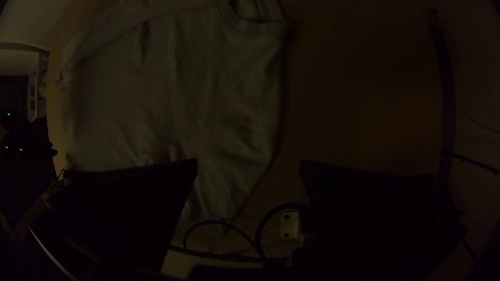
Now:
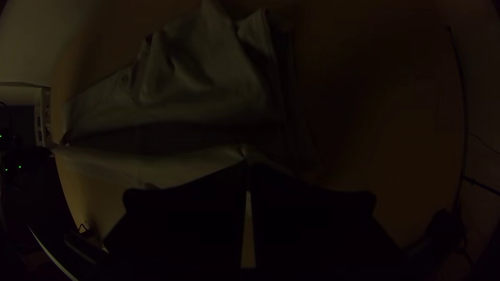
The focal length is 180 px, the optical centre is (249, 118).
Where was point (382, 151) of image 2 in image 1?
[345, 27]
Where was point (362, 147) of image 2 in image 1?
[326, 20]
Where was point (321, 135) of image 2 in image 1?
[289, 9]
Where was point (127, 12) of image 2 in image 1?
out of view
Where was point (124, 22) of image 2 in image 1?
out of view
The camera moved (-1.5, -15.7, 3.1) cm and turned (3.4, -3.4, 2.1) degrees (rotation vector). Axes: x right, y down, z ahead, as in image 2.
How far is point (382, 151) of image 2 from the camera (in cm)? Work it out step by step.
Match in image 1: (345, 27)
Lens distortion: too large to triangulate
Estimated depth ≈ 16.4 cm
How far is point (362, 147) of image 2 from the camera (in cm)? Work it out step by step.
Match in image 1: (326, 20)
Lens distortion: too large to triangulate
Estimated depth ≈ 17.0 cm
